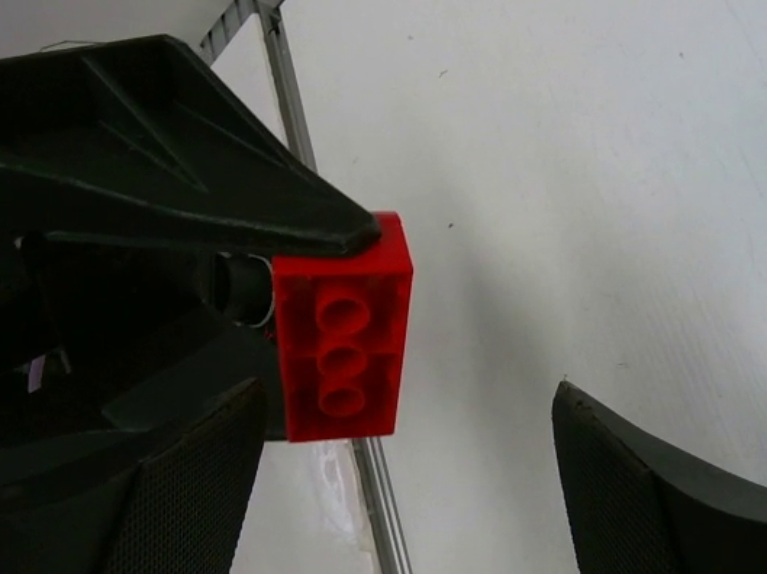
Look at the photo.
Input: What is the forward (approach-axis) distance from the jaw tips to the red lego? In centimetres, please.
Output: approx. 0.9 cm
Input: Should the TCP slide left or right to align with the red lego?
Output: left
